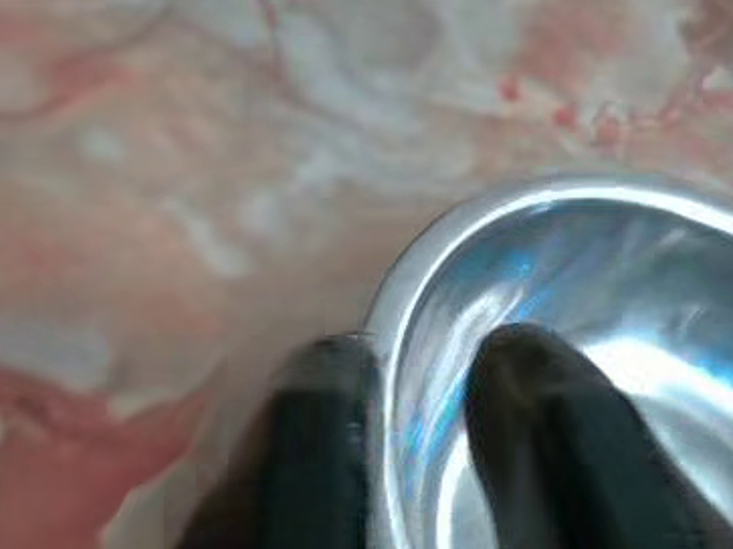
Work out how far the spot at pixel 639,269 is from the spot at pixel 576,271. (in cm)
about 2 cm

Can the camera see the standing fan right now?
no

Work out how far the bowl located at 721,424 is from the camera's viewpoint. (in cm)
about 22 cm

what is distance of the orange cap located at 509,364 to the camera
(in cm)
This image doesn't seem to have an orange cap in it.

